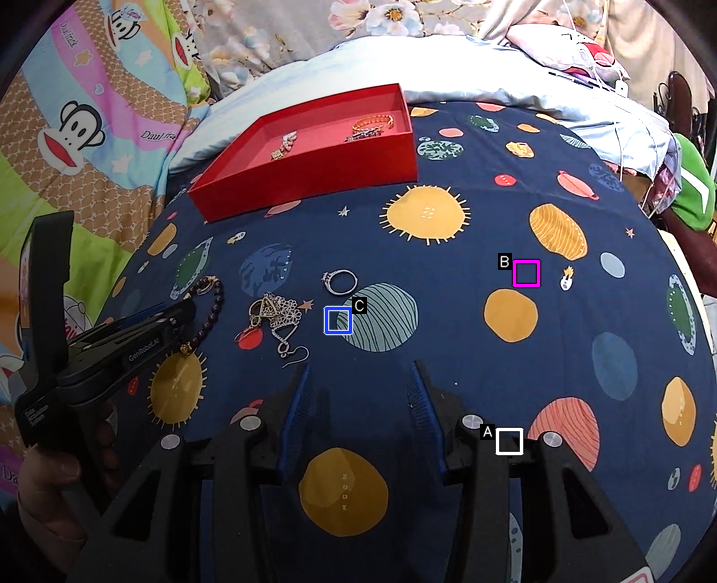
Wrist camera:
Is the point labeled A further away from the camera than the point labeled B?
nope

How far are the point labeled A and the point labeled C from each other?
0.121m

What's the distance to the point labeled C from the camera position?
0.170m

